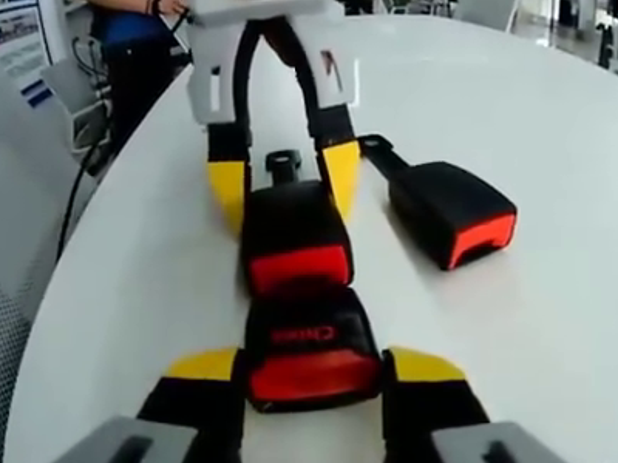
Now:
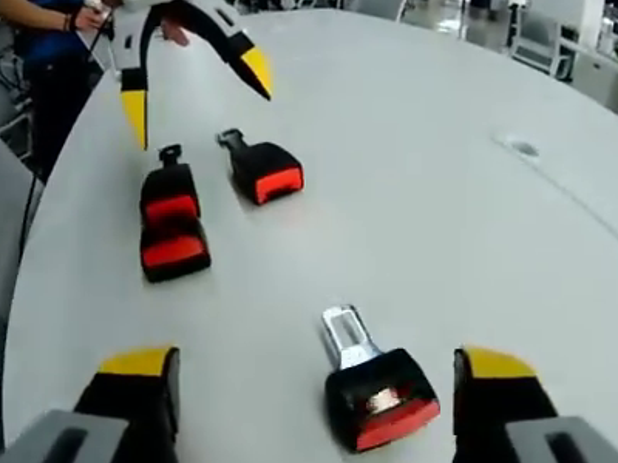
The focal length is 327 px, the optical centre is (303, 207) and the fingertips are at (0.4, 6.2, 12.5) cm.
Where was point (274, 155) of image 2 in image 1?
[470, 188]
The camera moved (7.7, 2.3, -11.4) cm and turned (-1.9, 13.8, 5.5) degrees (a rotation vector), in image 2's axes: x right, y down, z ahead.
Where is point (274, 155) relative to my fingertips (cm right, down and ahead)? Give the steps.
Same point in image 1: (470, 188)
Lens distortion: too large to triangulate
Depth: about 30.0 cm
Right of the camera = (x - centre x) * depth / focal length = (274 - 303) * 30.0 / 327 = -2.7 cm
Down from the camera = (y - centre y) * depth / focal length = (155 - 207) * 30.0 / 327 = -4.8 cm
Offset = (right, down, depth) - fingertips = (-2.7, -4.8, 30.0) - (0.4, 6.2, 12.5) = (-3.1, -11.0, 17.5) cm
Between the fingers? no
